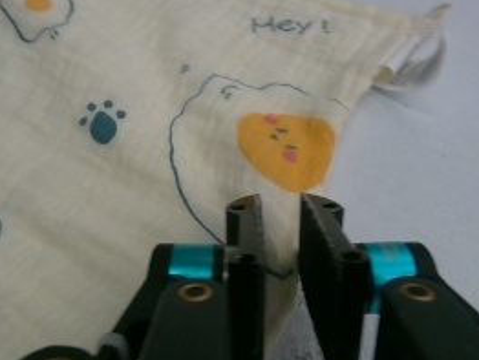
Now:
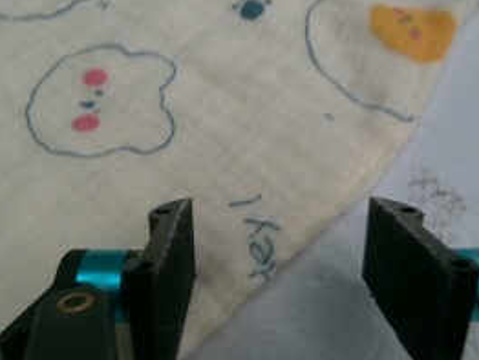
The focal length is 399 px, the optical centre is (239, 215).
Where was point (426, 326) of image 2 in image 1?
on the gripper
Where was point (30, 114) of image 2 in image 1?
out of view
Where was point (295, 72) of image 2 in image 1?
[156, 216]
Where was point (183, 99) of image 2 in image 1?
[9, 272]
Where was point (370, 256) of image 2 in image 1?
on the gripper
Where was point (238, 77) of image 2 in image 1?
[83, 231]
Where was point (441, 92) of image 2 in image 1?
hidden
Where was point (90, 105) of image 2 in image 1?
out of view
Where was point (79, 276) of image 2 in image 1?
on the gripper
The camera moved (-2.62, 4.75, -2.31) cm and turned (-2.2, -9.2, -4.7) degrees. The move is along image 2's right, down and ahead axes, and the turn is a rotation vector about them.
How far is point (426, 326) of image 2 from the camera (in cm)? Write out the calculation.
Same point in image 1: it moves with the camera, so can't triangulate
Estimated depth ~ 7.1 cm
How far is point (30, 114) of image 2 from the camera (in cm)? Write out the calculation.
Same point in image 1: out of view, so can't triangulate
Estimated depth ~ 13.6 cm
